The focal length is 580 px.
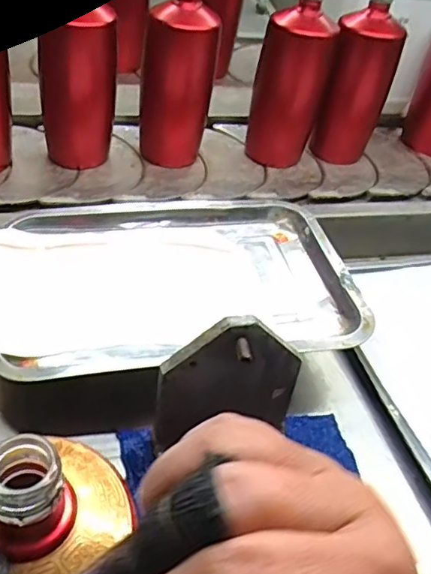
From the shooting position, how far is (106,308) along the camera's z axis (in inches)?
19.48

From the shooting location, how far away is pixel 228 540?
150 mm

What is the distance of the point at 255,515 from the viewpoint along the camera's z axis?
156 mm

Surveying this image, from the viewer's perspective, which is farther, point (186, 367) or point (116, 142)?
point (116, 142)

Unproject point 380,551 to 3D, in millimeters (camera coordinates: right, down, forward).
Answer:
(43, 68, 156)

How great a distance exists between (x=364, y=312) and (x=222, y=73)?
1.912ft

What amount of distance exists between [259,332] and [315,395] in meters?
0.18

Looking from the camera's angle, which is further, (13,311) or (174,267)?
(174,267)

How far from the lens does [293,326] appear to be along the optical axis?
0.49 metres

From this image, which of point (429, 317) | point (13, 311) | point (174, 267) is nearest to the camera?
point (13, 311)

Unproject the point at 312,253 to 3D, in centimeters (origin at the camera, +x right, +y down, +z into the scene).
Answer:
(9.2, -3.2, 55.8)

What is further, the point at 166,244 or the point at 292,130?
the point at 292,130

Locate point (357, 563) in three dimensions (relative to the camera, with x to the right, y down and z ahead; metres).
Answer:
(0.035, 0.069, 0.152)

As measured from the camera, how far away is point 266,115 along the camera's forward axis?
0.72 meters

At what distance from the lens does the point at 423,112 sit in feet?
2.78

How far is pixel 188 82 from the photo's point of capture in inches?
25.57

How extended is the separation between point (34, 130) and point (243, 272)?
1.213 ft

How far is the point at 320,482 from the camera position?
17.5cm

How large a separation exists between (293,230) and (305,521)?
1.462 ft

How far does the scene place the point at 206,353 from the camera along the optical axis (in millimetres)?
380

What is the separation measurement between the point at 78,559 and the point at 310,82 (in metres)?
0.60

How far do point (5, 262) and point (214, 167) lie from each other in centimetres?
31.8

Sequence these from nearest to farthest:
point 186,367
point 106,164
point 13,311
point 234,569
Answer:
point 234,569 → point 186,367 → point 13,311 → point 106,164
